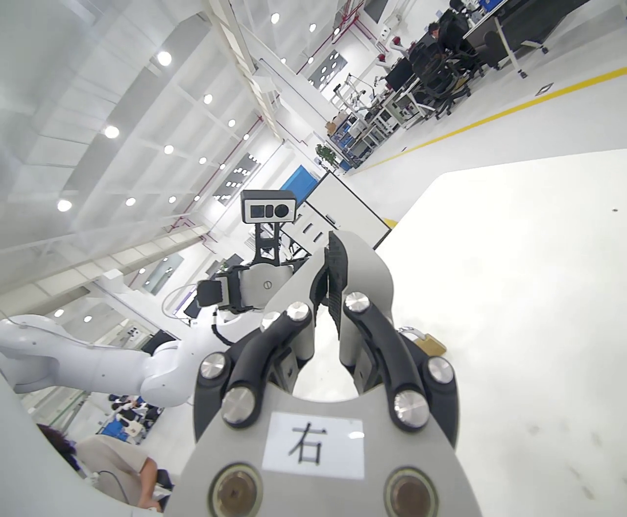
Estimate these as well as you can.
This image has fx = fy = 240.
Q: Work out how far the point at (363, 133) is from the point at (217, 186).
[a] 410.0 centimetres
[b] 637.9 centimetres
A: a
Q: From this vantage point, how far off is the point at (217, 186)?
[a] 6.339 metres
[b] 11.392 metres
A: a
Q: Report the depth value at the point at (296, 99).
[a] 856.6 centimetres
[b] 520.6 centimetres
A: b
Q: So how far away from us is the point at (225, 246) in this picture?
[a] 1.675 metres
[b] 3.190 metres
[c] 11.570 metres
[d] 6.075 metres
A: d
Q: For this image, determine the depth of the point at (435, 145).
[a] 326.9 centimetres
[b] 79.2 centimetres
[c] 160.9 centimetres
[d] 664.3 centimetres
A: a
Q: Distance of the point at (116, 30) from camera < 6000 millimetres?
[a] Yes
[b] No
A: a
